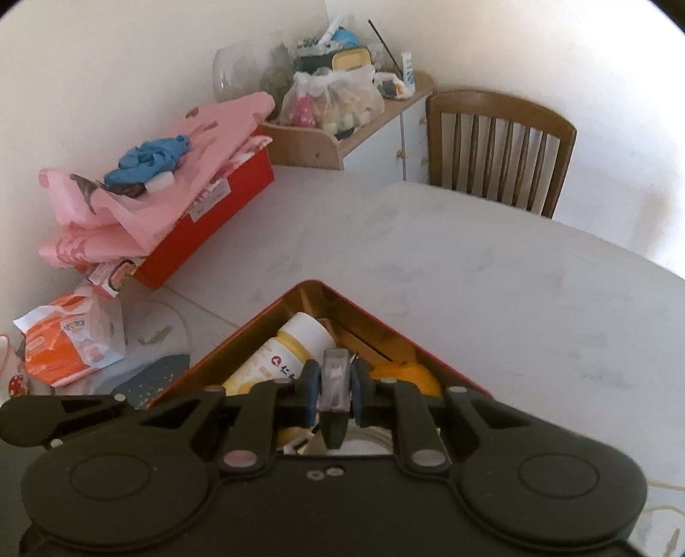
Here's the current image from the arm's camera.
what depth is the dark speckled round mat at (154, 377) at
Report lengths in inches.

It's roughly 11.3 in from the lens.

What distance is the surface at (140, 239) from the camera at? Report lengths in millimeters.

Somewhere near 241 mm.

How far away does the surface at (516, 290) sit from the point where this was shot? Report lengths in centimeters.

Approximately 29.0 cm.

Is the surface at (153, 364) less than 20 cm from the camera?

no

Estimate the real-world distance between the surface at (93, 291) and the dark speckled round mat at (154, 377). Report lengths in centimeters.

That's roughly 12.4 cm.

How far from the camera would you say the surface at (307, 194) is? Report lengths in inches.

The depth is 18.5 in.

